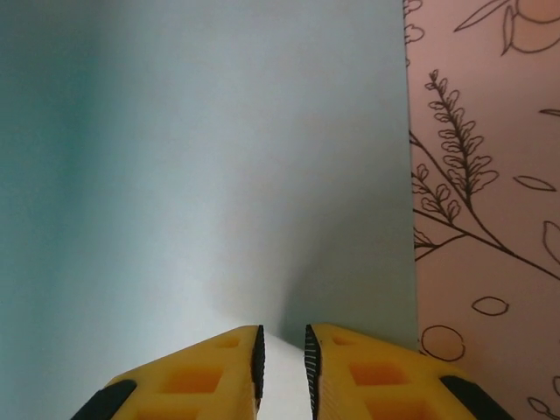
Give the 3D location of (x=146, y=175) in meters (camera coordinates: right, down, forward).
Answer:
(-0.043, -0.011, 0.108)

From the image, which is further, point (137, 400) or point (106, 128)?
point (106, 128)

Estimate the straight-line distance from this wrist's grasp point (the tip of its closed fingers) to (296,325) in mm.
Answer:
5

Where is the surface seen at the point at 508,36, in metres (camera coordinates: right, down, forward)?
(0.040, -0.031, 0.059)

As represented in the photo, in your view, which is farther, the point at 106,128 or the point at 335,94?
the point at 106,128

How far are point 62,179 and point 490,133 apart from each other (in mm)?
139

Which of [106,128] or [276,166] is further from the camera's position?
[106,128]

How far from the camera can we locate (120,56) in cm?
10.1

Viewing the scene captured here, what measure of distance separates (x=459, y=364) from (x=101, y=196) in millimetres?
120

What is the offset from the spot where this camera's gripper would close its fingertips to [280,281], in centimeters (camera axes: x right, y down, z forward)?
(-0.2, -1.6, 0.1)

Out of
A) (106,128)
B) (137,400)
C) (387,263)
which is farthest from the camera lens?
(106,128)

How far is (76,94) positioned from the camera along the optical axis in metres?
0.11

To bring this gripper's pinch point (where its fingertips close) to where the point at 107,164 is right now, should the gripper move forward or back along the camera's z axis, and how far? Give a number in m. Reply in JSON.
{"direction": "forward", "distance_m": 0.021}

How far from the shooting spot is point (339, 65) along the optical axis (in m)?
0.07

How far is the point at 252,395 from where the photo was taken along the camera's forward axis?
0.07 metres

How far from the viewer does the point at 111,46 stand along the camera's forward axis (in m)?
0.10

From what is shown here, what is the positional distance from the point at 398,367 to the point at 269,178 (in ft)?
0.17

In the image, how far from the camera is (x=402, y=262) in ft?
0.25

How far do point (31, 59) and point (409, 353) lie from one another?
0.15 m

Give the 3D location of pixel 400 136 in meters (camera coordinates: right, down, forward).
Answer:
(0.025, -0.015, 0.072)

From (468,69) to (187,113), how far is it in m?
0.07

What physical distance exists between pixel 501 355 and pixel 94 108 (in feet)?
0.43

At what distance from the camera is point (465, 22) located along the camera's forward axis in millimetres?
62

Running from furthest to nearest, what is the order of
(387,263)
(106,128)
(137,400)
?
(106,128), (387,263), (137,400)

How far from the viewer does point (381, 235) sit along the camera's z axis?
0.256 feet

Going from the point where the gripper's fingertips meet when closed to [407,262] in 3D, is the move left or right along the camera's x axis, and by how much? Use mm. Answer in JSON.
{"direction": "right", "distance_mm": 27}

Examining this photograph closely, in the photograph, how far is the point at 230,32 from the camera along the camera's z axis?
84mm
